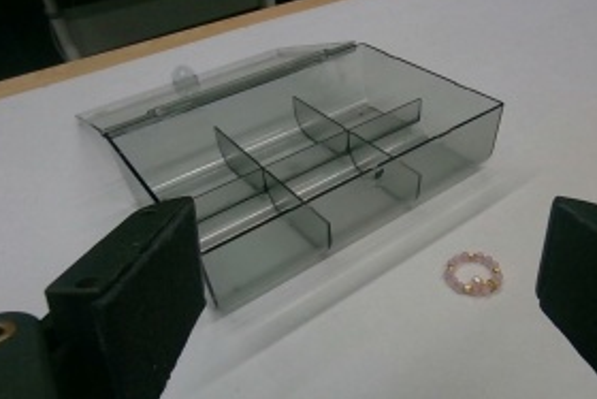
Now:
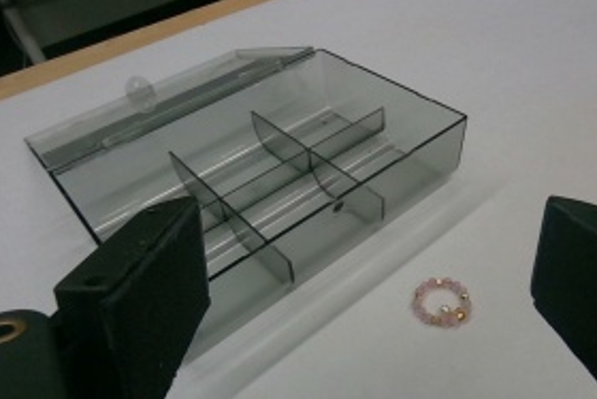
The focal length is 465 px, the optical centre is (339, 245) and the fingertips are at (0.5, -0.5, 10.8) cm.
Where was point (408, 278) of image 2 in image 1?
[441, 251]
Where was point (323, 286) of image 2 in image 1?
[357, 255]
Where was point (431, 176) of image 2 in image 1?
[465, 163]
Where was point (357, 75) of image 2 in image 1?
[396, 68]
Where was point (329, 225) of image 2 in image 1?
[365, 195]
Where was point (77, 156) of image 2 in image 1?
[131, 122]
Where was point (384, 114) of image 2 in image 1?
[421, 104]
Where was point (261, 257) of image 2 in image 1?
[295, 224]
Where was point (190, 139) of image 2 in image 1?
[236, 120]
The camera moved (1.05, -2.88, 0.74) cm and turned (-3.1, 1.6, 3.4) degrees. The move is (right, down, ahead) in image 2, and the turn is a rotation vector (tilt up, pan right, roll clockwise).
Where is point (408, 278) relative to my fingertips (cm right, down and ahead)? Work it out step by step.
In image 1: (441, 251)
Lens distortion: small
With the camera's turn undone = (441, 251) rotated by (3.1, -1.6, -3.4) degrees = (427, 220)
Parallax in y = 220 − 278 = -58 px
Pixels from centre = 220 − 245 = -25 px
Depth = (focal length × move down − pixels from centre × move ahead) ÷ parallax = (465 × (-2.88) − (-25) × 0.74) ÷ (-58) = (-1339.2 − (-18.5)) ÷ (-58) = -1320.7 ÷ (-58) = 22.8 cm
Right of the camera = (x − centre x) × depth ÷ focal length = (408 − 339) × 22.8 ÷ 465 = 3.4 cm
Down from the camera = (y − centre y) × depth ÷ focal length = (278 − 245) × 22.8 ÷ 465 = 1.6 cm
From the fingertips = (right, down, depth) − fingertips = (3.4, 1.6, 22.8) − (0.5, -0.5, 10.8) = (2.9, 2.1, 12.0) cm
Between the fingers? no
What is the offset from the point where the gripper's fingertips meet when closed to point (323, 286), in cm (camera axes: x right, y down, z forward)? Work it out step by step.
In image 1: (357, 255)
Lens distortion: small
With the camera's turn undone = (357, 255) rotated by (3.1, -1.6, -3.4) degrees = (344, 229)
Parallax in y = 229 − 286 = -57 px
Pixels from centre = 229 − 245 = -16 px
Depth = (focal length × move down − pixels from centre × move ahead) ÷ parallax = (465 × (-2.88) − (-16) × 0.74) ÷ (-57) = (-1339.2 − (-11.84)) ÷ (-57) = -1327.36 ÷ (-57) = 23.3 cm
Right of the camera = (x − centre x) × depth ÷ focal length = (323 − 339) × 23.3 ÷ 465 = -0.8 cm
Down from the camera = (y − centre y) × depth ÷ focal length = (286 − 245) × 23.3 ÷ 465 = 2.1 cm
From the fingertips = (right, down, depth) − fingertips = (-0.8, 2.1, 23.3) − (0.5, -0.5, 10.8) = (-1.3, 2.6, 12.5) cm
Between the fingers? no
